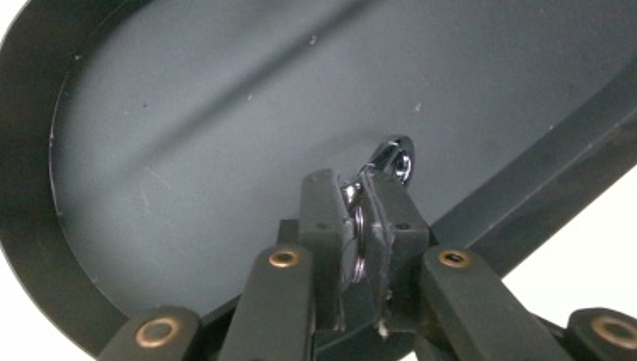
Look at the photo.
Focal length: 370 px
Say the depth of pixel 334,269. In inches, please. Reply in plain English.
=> Pixel 334,269 sits 3.1 inches from the camera.
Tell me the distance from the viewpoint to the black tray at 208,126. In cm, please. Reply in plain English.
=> In camera coordinates, the black tray at 208,126 has a depth of 13.4 centimeters.
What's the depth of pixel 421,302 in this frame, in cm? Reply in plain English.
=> The range from the camera to pixel 421,302 is 7.7 centimeters.
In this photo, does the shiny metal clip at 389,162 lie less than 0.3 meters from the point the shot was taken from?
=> Yes
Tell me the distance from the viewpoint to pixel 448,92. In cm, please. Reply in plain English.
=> The distance between the lens and pixel 448,92 is 15.1 centimeters.
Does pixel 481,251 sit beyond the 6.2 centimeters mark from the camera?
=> Yes
